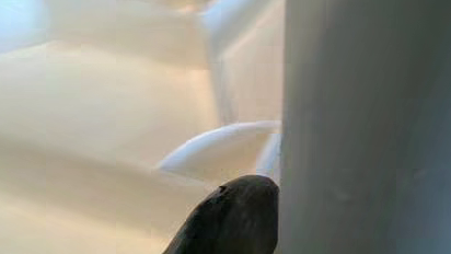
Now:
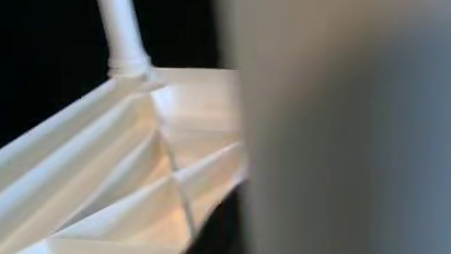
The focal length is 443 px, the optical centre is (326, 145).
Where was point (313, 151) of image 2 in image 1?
out of view
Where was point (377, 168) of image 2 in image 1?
out of view
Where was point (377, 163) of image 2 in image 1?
out of view
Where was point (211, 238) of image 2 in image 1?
on the gripper
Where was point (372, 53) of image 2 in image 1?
out of view
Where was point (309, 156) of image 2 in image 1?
out of view
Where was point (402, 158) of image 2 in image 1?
out of view
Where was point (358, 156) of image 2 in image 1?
out of view
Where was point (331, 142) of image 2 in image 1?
out of view
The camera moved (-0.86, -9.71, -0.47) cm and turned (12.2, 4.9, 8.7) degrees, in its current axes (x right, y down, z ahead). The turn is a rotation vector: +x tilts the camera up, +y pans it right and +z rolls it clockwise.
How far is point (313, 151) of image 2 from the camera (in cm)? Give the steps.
Same point in image 1: out of view, so can't triangulate
Estimated depth ≈ 5.9 cm
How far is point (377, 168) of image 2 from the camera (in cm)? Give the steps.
Same point in image 1: out of view, so can't triangulate
Estimated depth ≈ 5.8 cm
